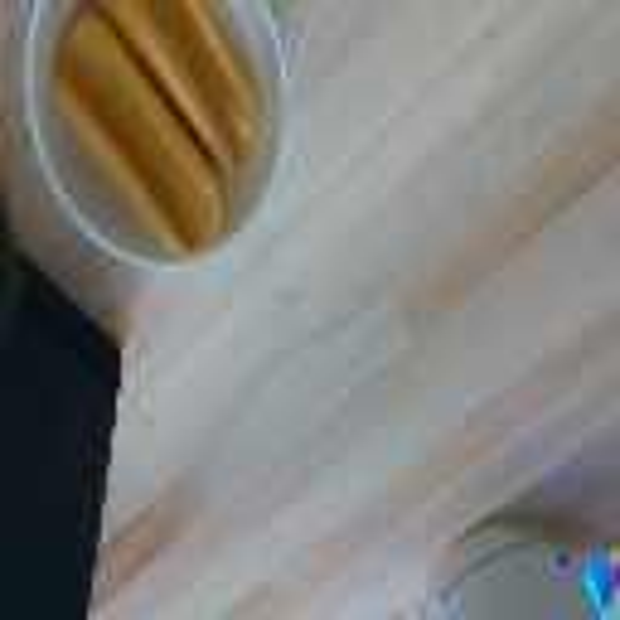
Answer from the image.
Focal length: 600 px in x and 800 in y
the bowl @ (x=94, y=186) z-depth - 28 cm.
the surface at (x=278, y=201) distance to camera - 33 cm.
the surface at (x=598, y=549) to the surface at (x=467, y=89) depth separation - 16 cm.
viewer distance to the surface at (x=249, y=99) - 29 cm.
